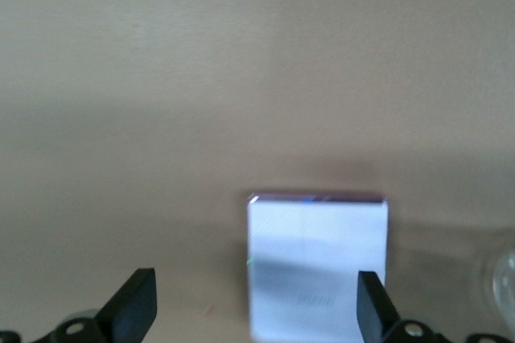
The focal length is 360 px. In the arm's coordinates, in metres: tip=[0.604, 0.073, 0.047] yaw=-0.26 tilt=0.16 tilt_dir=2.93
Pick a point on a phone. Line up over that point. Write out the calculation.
Phone: pixel (311, 241)
Where the gripper would land: (272, 252)
Offset right in the image ≈ 0.022 m
Offset up in the image ≈ 0.007 m
Image right, in the arm's axes = (cos(yaw), sin(yaw)) = (cos(-0.26), sin(-0.26)) = (0.966, -0.257)
Image up, in the arm's axes = (-sin(yaw), cos(yaw)) = (0.257, 0.966)
Move = offset right × image right + offset up × image up = 0.022 × (0.966, -0.257) + 0.007 × (0.257, 0.966) = (0.023, 0.001) m
Target = tip + move = (0.604, 0.073) + (0.023, 0.001) = (0.627, 0.074) m
Length of the move = √(0.023² + 0.001²) = 0.023 m
Lined up to begin with (within 0.02 m)? 0.023 ≥ 0.02, so no
